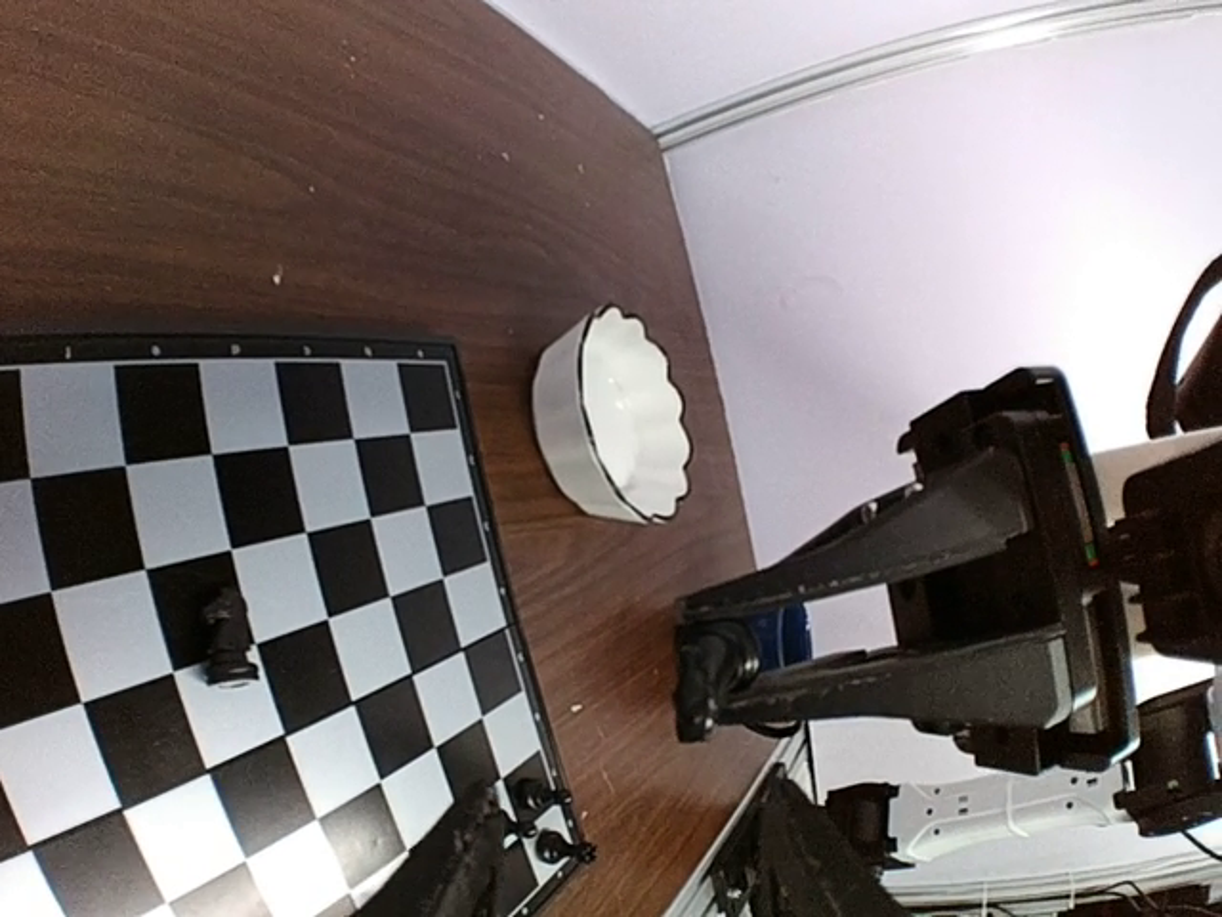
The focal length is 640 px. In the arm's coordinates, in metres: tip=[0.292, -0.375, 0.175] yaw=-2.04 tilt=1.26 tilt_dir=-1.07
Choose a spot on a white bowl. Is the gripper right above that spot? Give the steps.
White bowl: at (608, 402)
Spot straight below the gripper: (223, 756)
Gap right in the image ≈ 0.217 m
Gap up in the image ≈ 0.253 m
Image right, in the arm's axes = (cos(yaw), sin(yaw)) = (cos(-2.04), sin(-2.04)) = (-0.452, -0.892)
Image up, in the arm's axes = (-sin(yaw), cos(yaw)) = (0.892, -0.452)
Move = gap right × image right + gap up × image up = 0.217 × (-0.452, -0.892) + 0.253 × (0.892, -0.452) = (0.128, -0.308) m
New position = tip + move = (0.292, -0.375) + (0.128, -0.308) = (0.420, -0.683) m
Length of the move = √(0.128² + (-0.308)²) = 0.334 m
Lined up (within 0.02 m)? 0.334 ≥ 0.02, so no
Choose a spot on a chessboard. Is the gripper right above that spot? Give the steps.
Chessboard: at (302, 476)
Spot straight below the gripper: (223, 756)
Gap right in the image ≈ 0.009 m
Gap up in the image ≈ 0.101 m
Image right, in the arm's axes = (cos(yaw), sin(yaw)) = (cos(-2.04), sin(-2.04)) = (-0.452, -0.892)
Image up, in the arm's axes = (-sin(yaw), cos(yaw)) = (0.892, -0.452)
Move = gap right × image right + gap up × image up = 0.009 × (-0.452, -0.892) + 0.101 × (0.892, -0.452) = (0.086, -0.054) m
New position = tip + move = (0.292, -0.375) + (0.086, -0.054) = (0.378, -0.429) m
Length of the move = √(0.086² + (-0.054)²) = 0.102 m
Lined up (within 0.02 m)? 0.102 ≥ 0.02, so no
